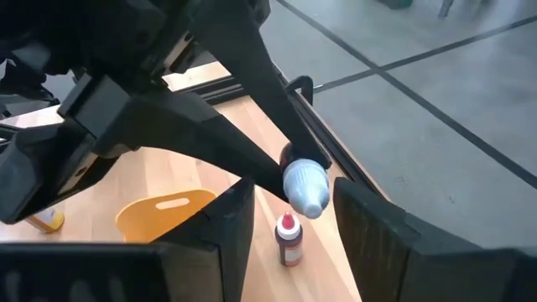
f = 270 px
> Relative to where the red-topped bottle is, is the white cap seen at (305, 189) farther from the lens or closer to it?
Closer
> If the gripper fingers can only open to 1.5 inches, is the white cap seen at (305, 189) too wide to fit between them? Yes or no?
No
